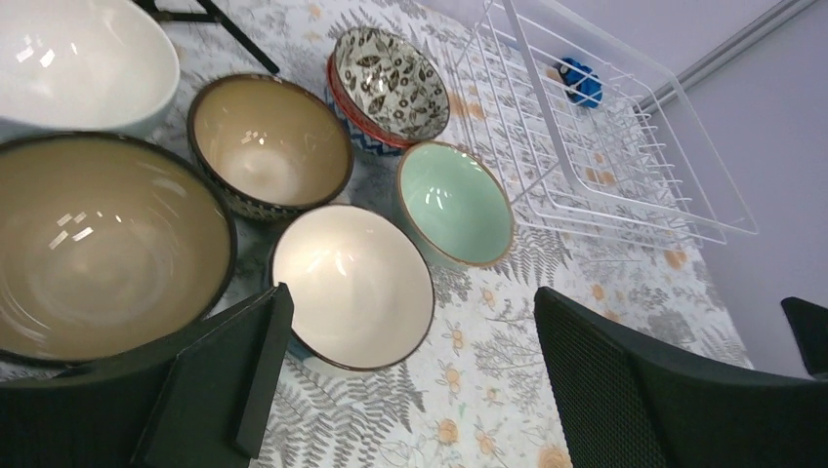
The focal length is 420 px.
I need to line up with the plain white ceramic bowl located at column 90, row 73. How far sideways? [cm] 21.8 centimetres left.
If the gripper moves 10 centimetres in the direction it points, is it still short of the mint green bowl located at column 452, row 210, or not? Yep.
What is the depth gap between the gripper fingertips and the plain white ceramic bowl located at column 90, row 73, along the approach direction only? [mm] 183 millimetres.
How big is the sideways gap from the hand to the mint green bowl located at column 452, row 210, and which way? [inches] 1.4 inches right.
